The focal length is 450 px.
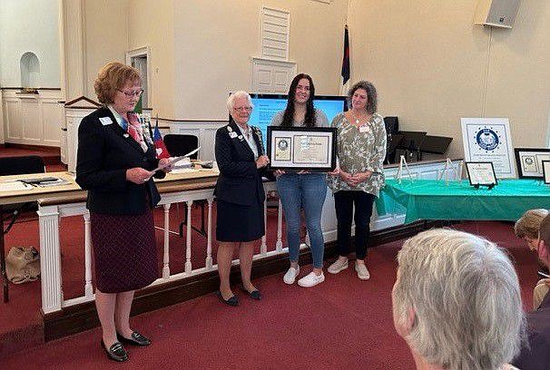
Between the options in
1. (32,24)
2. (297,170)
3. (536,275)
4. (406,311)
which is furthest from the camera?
(32,24)

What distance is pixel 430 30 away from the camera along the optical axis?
21.3 feet

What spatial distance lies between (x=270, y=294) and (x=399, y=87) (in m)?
4.87

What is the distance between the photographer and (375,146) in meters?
3.40

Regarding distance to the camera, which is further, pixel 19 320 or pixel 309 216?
pixel 309 216

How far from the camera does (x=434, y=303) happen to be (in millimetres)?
828

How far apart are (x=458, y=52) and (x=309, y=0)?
2634 mm

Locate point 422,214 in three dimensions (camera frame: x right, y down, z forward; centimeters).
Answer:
(120, 24, 364)

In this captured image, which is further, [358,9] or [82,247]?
[358,9]

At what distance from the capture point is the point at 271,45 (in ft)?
23.2

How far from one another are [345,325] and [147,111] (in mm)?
5150

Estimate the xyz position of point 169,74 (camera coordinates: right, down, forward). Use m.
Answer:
(-1.50, -1.56, 6.32)

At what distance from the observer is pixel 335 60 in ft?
26.0

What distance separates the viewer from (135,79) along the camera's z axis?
2127 millimetres

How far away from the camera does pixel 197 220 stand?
16.7 feet

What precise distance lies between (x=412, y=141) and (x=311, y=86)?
3.81 meters

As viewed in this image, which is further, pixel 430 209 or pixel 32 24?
pixel 32 24

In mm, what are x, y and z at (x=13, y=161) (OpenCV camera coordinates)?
(-2139, -189, 3643)

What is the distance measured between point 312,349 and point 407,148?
472 cm

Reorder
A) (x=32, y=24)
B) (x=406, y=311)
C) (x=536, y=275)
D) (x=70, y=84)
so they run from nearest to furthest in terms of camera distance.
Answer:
(x=406, y=311), (x=536, y=275), (x=70, y=84), (x=32, y=24)

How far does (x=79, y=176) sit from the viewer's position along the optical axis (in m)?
2.09

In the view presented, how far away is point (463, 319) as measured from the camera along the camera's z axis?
809 mm

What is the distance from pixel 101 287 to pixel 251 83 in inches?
204
